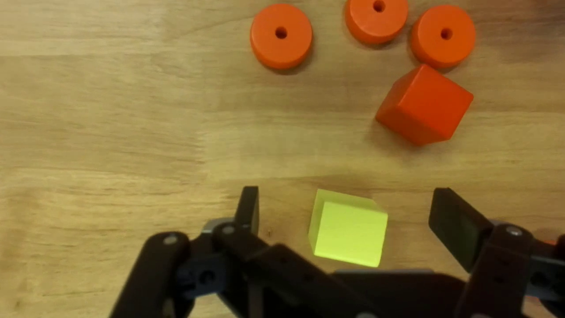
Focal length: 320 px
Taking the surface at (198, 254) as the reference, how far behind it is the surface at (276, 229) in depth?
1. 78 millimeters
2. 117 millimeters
1. 78 millimeters

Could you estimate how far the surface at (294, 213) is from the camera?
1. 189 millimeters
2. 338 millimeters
1. 189 millimeters

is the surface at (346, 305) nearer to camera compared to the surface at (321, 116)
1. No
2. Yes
2. Yes

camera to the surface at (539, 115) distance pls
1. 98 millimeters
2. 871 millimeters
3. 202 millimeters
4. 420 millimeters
3. 202 millimeters

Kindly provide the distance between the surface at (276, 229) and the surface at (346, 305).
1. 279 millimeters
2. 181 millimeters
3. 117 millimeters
3. 117 millimeters

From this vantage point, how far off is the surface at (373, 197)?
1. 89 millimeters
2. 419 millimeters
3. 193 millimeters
3. 193 millimeters

